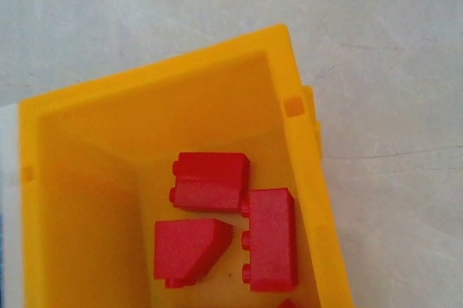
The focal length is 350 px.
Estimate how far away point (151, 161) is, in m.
0.21
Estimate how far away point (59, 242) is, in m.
0.14
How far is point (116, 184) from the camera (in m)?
0.19
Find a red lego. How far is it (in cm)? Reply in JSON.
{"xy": [190, 245], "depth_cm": 16.9}
